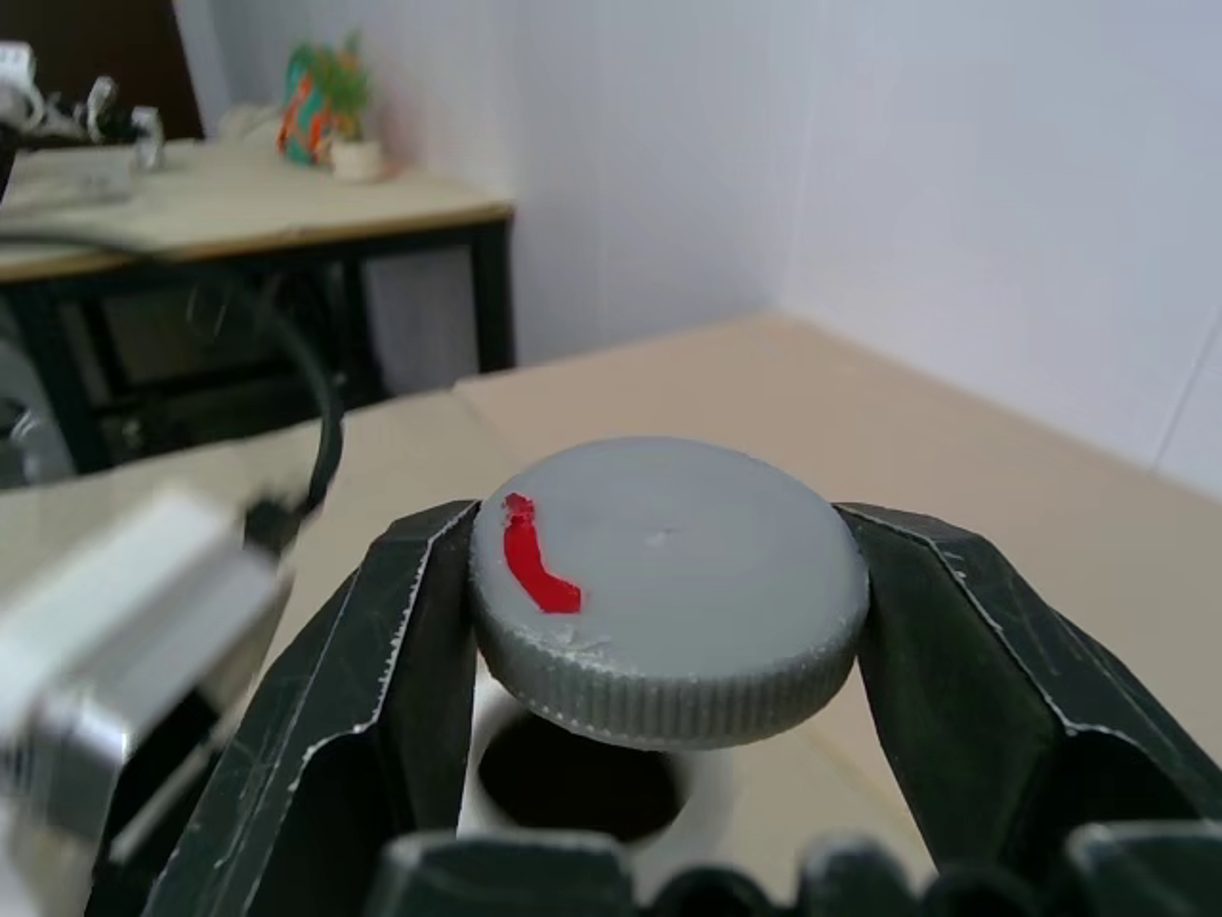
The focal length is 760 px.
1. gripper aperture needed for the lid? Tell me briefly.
Maybe 4.4 cm.
